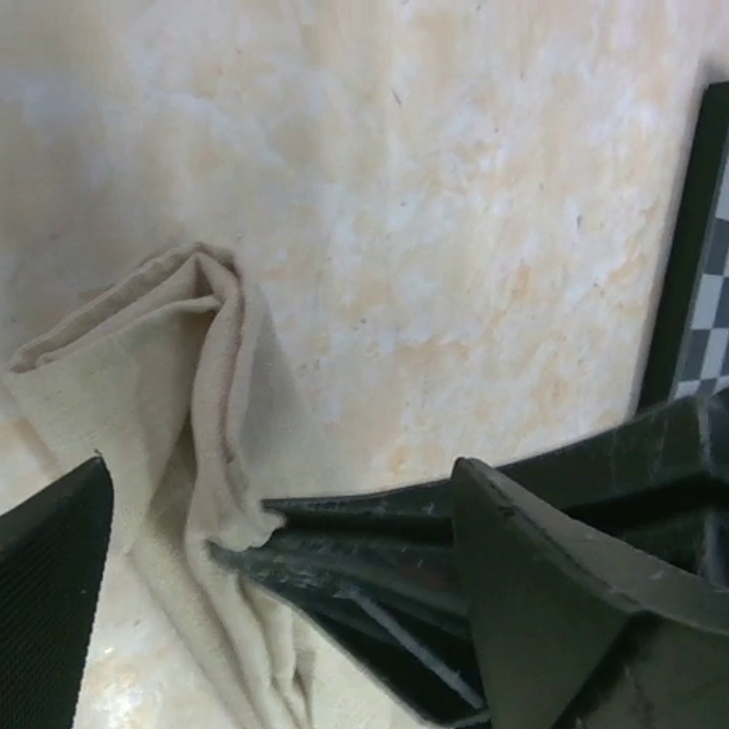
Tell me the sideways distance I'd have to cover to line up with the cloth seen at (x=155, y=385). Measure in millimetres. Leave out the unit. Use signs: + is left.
+37
